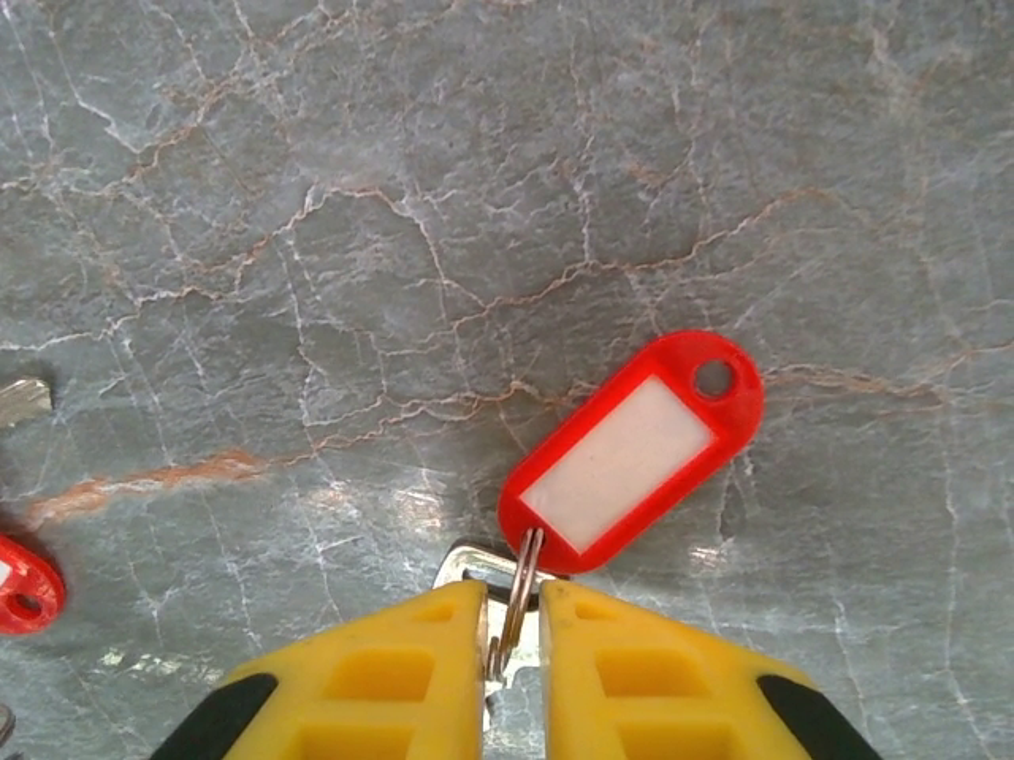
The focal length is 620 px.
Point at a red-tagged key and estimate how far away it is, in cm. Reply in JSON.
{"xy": [674, 415], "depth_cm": 9.4}
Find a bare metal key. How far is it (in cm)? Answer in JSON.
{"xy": [26, 399], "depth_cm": 11.5}
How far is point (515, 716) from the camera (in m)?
0.117
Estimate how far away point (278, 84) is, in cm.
9.4
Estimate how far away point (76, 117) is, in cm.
10.0
